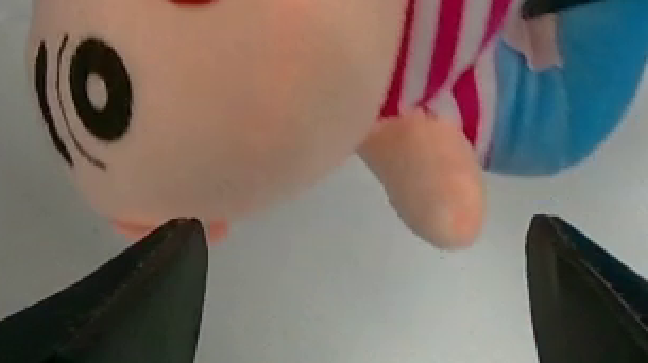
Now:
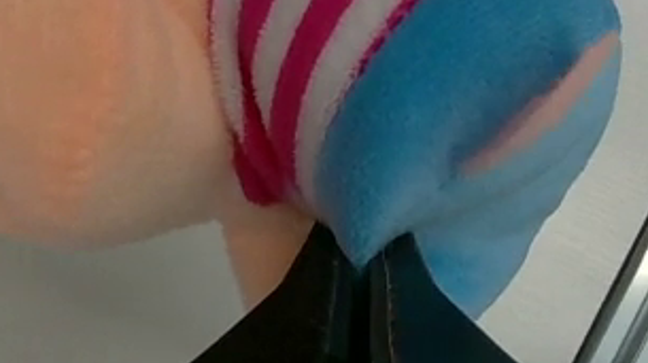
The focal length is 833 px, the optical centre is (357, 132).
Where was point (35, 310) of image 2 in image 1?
out of view
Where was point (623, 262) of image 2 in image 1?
out of view
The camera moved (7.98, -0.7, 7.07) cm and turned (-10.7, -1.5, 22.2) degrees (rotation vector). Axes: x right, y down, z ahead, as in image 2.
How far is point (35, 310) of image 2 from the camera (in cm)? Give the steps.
Match in image 1: out of view, so can't triangulate
Depth ≈ 39.1 cm
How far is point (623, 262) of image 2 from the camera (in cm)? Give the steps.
Match in image 1: out of view, so can't triangulate
Depth ≈ 38.3 cm
